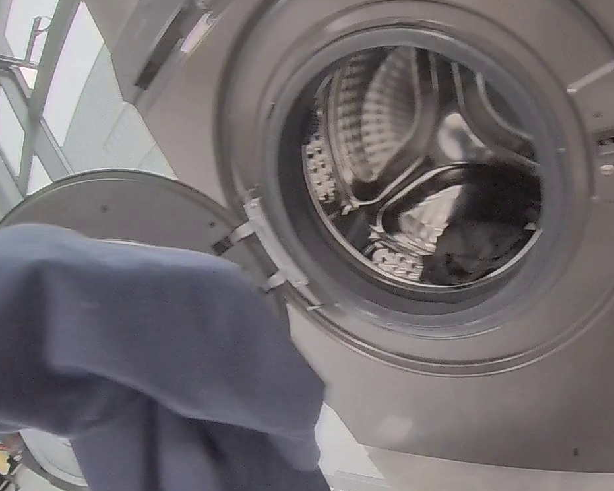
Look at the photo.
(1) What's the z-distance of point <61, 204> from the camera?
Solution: ~14.6 in
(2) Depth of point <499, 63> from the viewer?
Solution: ~9.0 in
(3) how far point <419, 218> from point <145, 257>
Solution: ~23.4 in
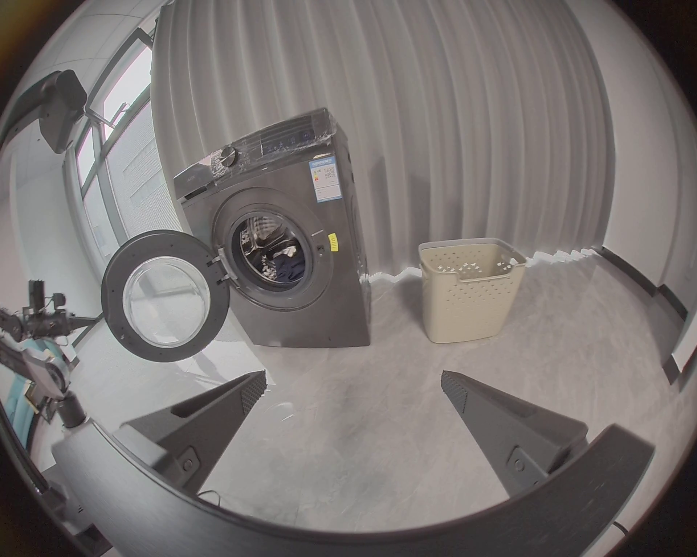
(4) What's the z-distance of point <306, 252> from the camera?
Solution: ~22.5 in
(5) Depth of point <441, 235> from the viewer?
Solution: ~41.5 in
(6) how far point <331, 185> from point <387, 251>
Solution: ~29.7 in
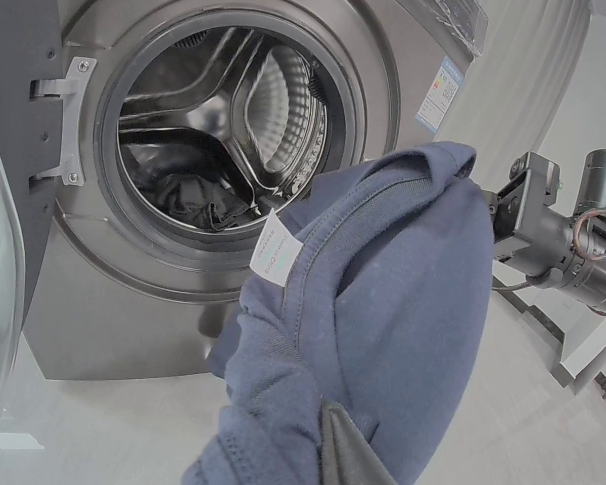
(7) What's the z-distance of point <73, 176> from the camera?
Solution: ~8.8 in
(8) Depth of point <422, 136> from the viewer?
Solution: ~15.4 in
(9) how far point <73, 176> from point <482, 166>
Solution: ~76.3 in
